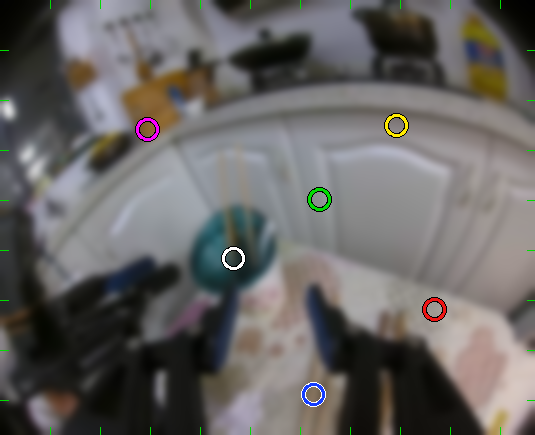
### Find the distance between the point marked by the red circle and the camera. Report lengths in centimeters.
22.0 cm

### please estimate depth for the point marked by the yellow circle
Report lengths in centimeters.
28.4 cm

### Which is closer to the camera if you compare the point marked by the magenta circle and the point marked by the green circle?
The point marked by the green circle

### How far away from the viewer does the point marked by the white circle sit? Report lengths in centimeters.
30.7 cm

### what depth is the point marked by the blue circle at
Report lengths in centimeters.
20.5 cm

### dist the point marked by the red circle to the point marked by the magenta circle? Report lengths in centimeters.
113.4 cm

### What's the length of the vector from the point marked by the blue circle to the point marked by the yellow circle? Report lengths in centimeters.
44.8 cm

